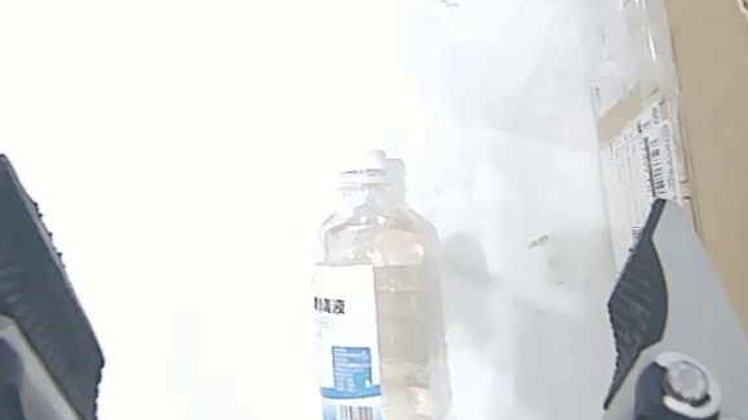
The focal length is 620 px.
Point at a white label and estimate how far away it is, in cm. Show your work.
Position in the image: (342, 289)
Opposite edges: (316, 351), (378, 348)
Span in pixels = sqrt((378 - 316)^2 + (351 - 348)^2) = 62 px
Actual span: about 2.6 cm
Distance = focal length * actual span / span in pixels = 620 * 2.6 / 62 = 26.0 cm
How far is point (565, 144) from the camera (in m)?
0.380
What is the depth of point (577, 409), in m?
0.370
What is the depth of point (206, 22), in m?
0.436
